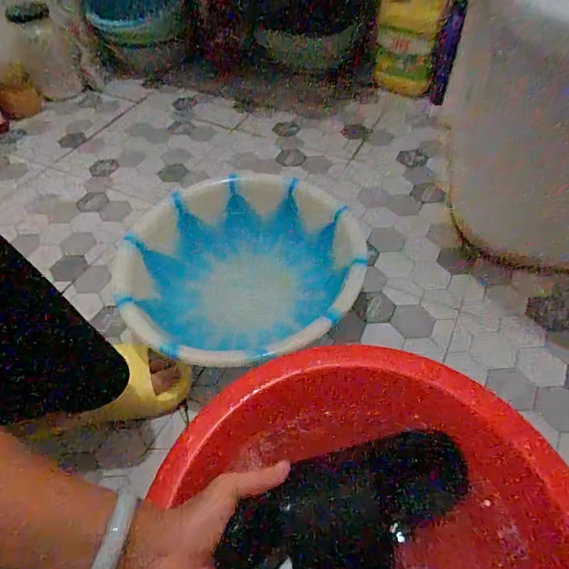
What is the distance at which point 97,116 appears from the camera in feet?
3.394

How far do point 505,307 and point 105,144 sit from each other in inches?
36.49

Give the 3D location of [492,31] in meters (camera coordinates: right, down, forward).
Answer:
(0.421, -0.511, 0.830)

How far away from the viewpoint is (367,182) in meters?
0.857

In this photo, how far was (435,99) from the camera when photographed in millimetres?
1010

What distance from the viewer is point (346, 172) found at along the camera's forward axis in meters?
0.882

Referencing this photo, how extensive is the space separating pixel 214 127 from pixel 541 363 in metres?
0.858

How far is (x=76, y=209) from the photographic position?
84.2cm

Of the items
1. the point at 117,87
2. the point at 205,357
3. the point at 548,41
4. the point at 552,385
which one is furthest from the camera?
the point at 117,87

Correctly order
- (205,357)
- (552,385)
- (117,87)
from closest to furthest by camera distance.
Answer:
(205,357) → (552,385) → (117,87)

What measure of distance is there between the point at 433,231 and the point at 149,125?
2.416ft

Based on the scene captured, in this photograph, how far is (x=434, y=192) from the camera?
80.7cm

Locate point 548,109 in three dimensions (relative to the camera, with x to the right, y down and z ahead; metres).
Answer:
(0.549, -0.363, 0.854)

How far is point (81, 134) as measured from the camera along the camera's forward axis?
3.283ft

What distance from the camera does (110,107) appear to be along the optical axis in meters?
1.037

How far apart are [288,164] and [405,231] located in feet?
1.090

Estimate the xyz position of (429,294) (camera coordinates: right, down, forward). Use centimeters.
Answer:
(23.3, 1.6, 65.8)

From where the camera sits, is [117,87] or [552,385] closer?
[552,385]

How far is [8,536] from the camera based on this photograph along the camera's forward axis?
0.824ft

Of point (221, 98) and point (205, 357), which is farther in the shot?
point (221, 98)

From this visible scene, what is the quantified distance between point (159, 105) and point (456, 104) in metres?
0.719

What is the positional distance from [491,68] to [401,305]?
2.019 ft

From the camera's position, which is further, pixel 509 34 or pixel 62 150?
pixel 62 150
